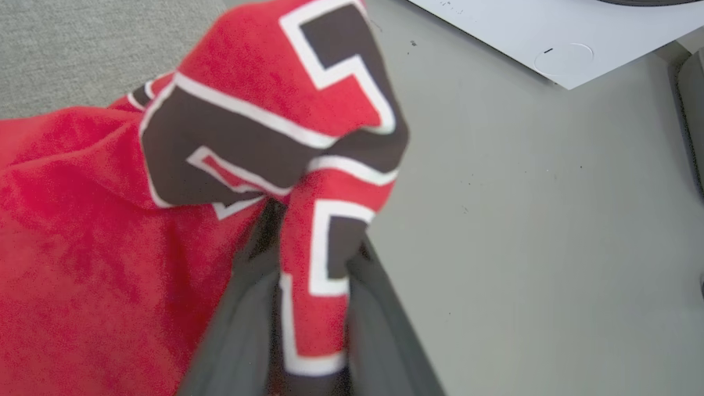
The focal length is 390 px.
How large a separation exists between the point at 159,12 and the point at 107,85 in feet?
0.163

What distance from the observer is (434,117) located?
28.93 inches

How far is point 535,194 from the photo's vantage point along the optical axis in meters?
0.763

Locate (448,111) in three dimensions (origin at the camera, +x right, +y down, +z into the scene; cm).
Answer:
(18.2, -16.6, 75.2)

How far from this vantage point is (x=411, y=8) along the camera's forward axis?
80.5cm

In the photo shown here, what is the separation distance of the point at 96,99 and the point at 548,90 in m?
0.988

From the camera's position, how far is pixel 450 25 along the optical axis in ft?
2.766

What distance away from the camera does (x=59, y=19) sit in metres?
0.139

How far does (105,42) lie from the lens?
146 mm

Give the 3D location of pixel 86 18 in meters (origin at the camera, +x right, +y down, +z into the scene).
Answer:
(-0.111, -0.076, 0.145)

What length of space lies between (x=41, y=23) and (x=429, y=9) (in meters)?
0.782

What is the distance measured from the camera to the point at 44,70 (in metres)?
0.130

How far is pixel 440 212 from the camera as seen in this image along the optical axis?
0.651 metres

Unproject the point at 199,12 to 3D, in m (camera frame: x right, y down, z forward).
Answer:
(-0.079, -0.096, 0.187)

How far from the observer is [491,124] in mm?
773
